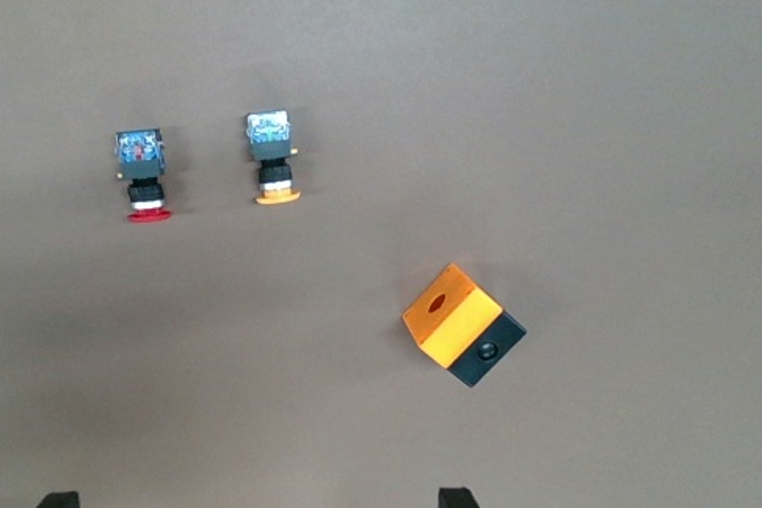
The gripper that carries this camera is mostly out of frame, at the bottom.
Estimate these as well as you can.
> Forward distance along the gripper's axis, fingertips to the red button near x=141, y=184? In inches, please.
approximately 14.5 in
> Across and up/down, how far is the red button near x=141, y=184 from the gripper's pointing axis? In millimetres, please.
left: 121 mm, up: 100 mm
